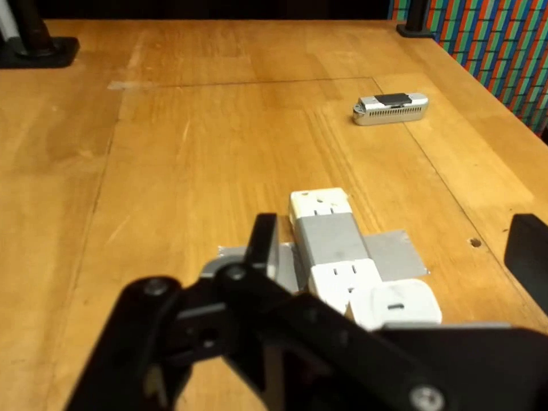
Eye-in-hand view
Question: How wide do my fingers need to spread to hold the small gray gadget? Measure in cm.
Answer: 3.0 centimetres

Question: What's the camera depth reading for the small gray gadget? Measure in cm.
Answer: 45.5 centimetres

